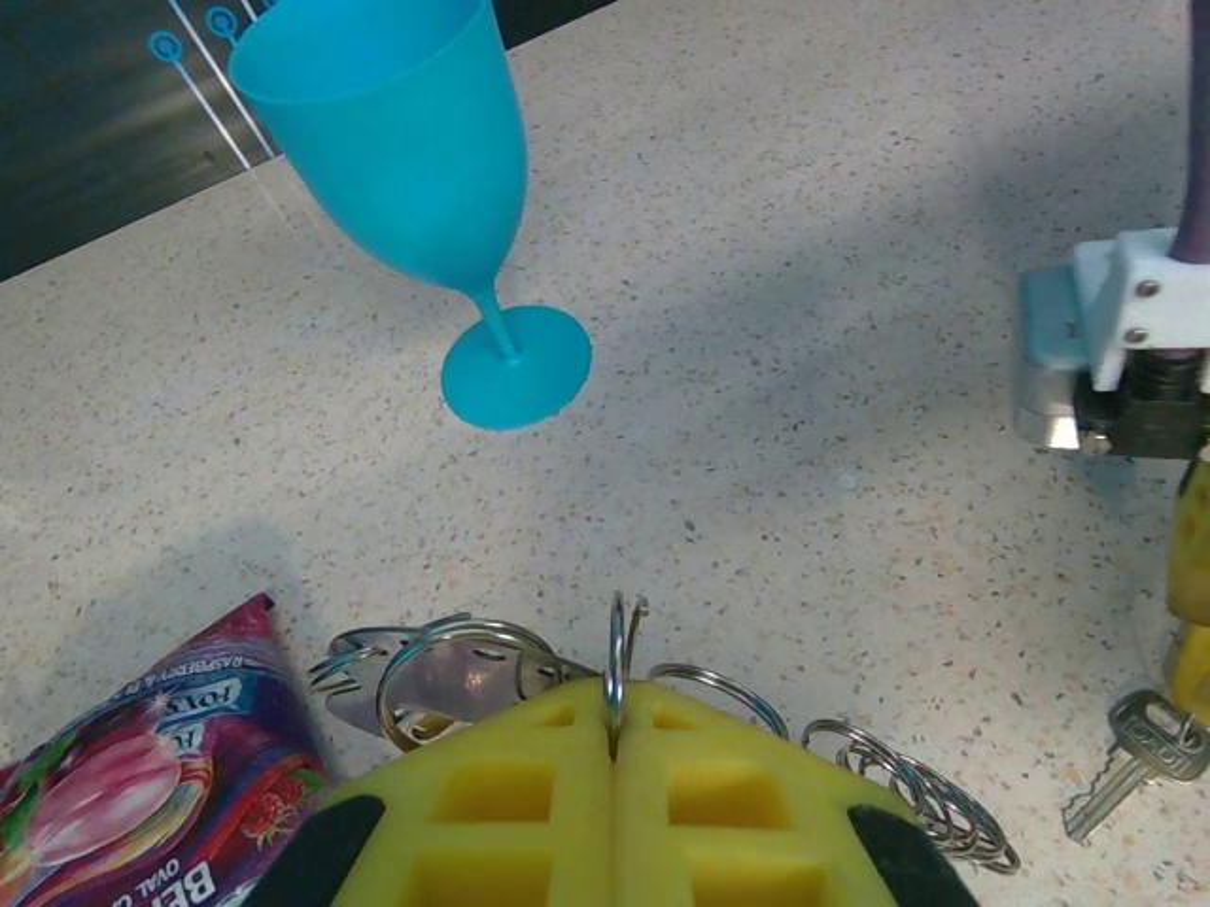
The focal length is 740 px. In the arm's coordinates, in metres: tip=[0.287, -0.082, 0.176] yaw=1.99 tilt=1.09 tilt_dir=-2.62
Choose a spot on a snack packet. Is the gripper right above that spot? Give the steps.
Snack packet: at (154, 758)
Spot straight below the gripper: (715, 867)
Offset right in the picture ≈ -0.188 m
Offset up in the picture ≈ 0.030 m
Picture right, in the arm's axes = (cos(yaw), sin(yaw)) = (cos(1.99), sin(1.99)) = (-0.407, 0.913)
Picture up, in the arm's axes = (-sin(yaw), cos(yaw)) = (-0.913, -0.407)
Move = offset right * picture right + offset up * picture up = -0.188 * (-0.407, 0.913) + 0.030 * (-0.913, -0.407) = (0.049, -0.184) m
Goal = tip + move = (0.287, -0.082) + (0.049, -0.184) = (0.336, -0.266) m
Distance to move = sqrt(0.049^2 + (-0.184)^2) = 0.190 m
Lined up (within 0.02 m)? 0.190 >= 0.02, so no
